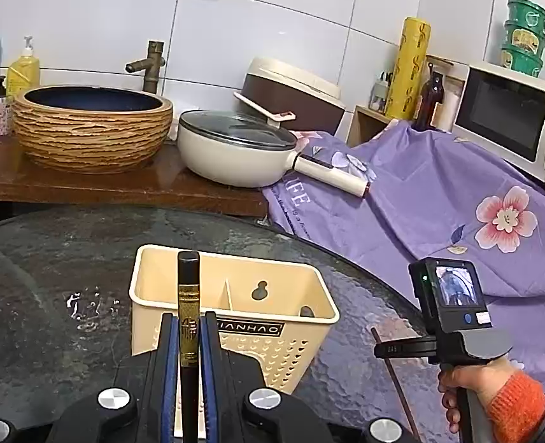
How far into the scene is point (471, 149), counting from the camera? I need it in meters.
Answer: 0.997 m
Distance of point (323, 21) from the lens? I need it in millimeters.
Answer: 1206 mm
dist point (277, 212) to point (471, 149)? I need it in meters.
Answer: 0.600 m
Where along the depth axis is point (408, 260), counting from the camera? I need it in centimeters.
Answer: 85.7 cm
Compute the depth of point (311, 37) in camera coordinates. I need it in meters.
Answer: 1.216 m
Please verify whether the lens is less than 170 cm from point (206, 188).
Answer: yes
